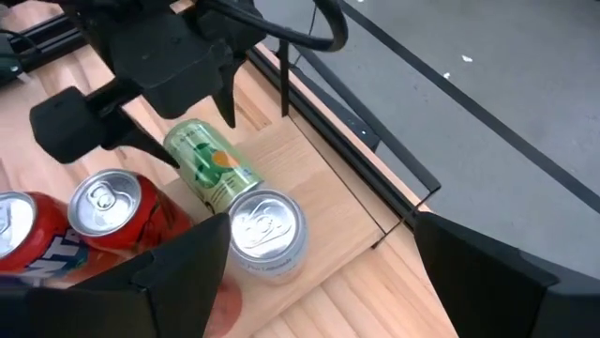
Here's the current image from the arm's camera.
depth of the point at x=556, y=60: 160.8 cm
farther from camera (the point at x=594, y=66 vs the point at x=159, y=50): the point at x=594, y=66
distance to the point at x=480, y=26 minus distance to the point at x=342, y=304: 137.9 cm
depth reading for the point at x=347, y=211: 35.5 cm
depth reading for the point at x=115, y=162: 43.4 cm
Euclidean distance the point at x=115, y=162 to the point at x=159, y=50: 31.3 cm
